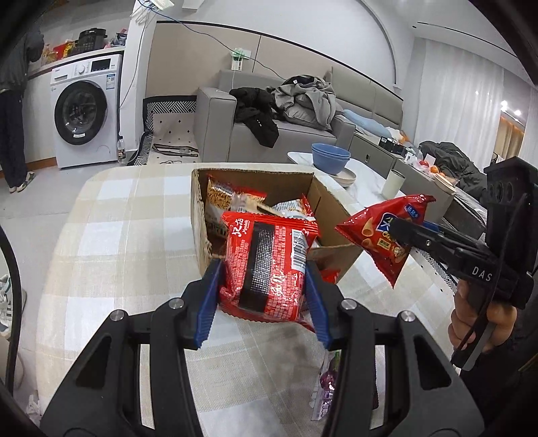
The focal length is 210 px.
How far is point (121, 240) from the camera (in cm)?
39.7
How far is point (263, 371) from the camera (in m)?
0.26
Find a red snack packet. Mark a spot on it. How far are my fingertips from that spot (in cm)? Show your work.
Where the fingertips would meet: pixel (263, 270), depth ≈ 13.1 cm
Red snack packet: pixel (266, 248), depth ≈ 11.9 cm
Forward = object depth − fingertip depth = 11.9 − 13.1 = -1.2 cm
Right of the fingertips ≈ 0.1 cm
Down from the fingertips ≈ -1.6 cm
Straight-line distance = √(forward² + right² + down²) = √((-1.2)² + 0.1² + (-1.6)²) = 2.0 cm
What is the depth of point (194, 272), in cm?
38.8
